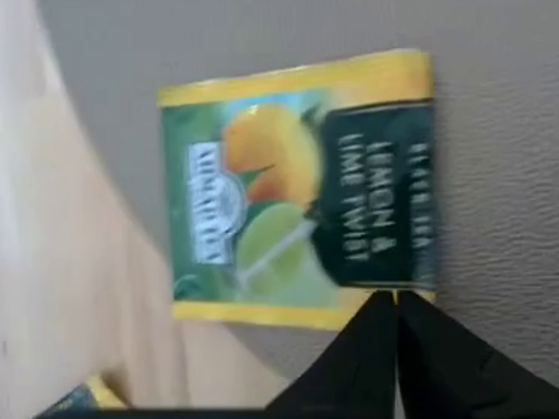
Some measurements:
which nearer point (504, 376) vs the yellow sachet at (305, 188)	point (504, 376)
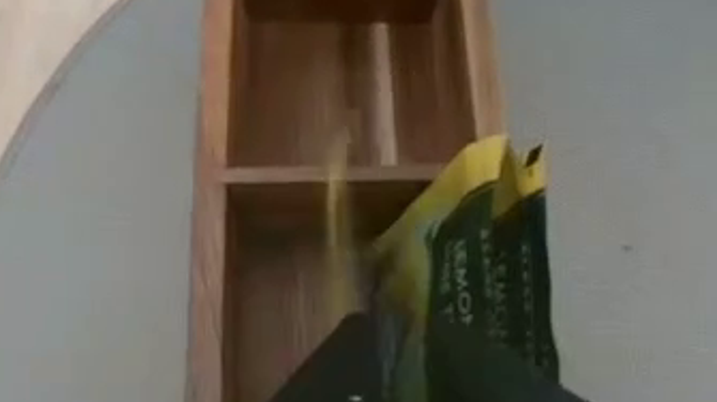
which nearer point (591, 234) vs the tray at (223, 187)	tray at (223, 187)
